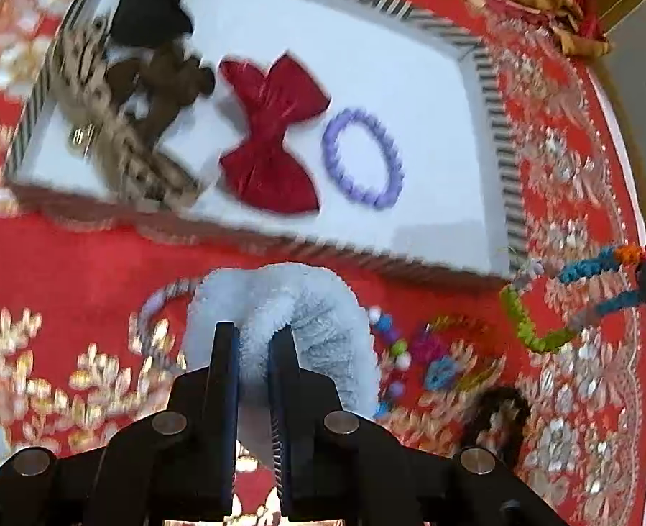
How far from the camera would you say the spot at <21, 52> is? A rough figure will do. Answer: 22 cm
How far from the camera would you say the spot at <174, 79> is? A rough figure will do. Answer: 23 cm
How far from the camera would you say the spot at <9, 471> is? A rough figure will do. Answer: 6 cm
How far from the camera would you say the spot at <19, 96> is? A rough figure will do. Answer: 21 cm
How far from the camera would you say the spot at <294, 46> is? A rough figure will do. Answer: 30 cm
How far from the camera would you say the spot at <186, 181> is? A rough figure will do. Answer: 22 cm
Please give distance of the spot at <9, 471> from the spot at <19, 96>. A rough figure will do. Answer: 25 cm
